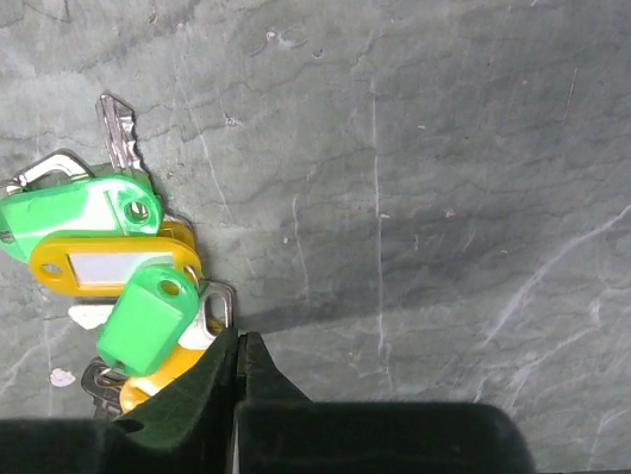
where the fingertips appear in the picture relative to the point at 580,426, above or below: Above
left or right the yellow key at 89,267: Left
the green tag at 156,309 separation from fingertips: 3.0 centimeters
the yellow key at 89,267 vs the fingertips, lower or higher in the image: Higher
